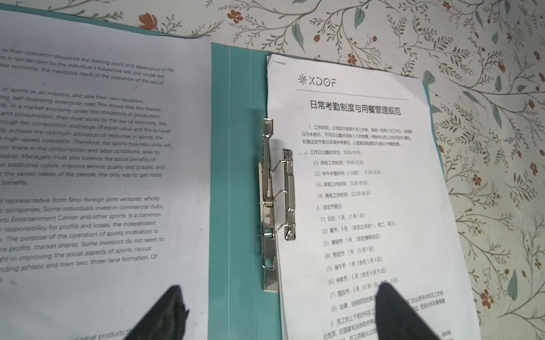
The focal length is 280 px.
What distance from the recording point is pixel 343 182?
27.5cm

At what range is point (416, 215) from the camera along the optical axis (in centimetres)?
29.9

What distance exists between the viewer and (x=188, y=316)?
212mm

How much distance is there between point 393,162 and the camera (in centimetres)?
30.1

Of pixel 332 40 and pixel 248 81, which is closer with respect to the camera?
pixel 248 81

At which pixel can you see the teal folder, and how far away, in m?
(238, 193), 0.240 m

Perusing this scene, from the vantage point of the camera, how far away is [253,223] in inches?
9.50

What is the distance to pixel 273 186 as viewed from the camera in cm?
24.6

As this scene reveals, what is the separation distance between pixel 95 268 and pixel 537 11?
30.12 inches

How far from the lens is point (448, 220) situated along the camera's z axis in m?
0.313

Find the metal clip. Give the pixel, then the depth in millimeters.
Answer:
(277,193), 241 millimeters

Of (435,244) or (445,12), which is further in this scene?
(445,12)

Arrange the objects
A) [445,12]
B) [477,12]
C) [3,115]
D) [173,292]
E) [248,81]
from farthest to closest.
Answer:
[477,12] → [445,12] → [248,81] → [3,115] → [173,292]

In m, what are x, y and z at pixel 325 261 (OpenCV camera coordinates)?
(0.047, 0.074, 0.253)

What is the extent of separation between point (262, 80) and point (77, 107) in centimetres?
15.1

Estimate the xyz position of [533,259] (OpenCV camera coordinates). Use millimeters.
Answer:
(329, 104, 356)

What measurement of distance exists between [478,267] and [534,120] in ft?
0.862

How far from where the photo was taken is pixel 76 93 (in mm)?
209

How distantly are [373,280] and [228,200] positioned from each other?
15.3 cm
